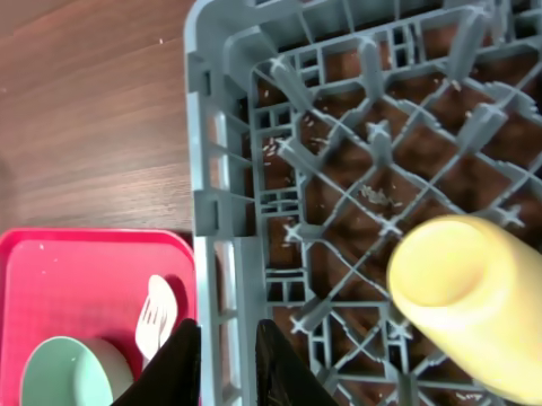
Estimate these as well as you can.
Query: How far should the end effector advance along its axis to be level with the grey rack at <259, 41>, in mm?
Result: To be level with the grey rack at <259, 41>, the gripper must still advance 239 millimeters.
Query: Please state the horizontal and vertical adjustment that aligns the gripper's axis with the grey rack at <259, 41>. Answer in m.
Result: The alignment correction needed for the grey rack at <259, 41> in the end effector's frame is 0.024 meters right and 0.067 meters up.
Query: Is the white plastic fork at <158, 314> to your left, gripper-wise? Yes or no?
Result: yes
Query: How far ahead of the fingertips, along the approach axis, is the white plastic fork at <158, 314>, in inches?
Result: The approach-axis offset between the TCP and the white plastic fork at <158, 314> is 7.6 inches.
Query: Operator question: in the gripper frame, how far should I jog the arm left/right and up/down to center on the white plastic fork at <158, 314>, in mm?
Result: To center the white plastic fork at <158, 314> on the tool axis, the gripper moves 65 millimeters left and 165 millimeters down.
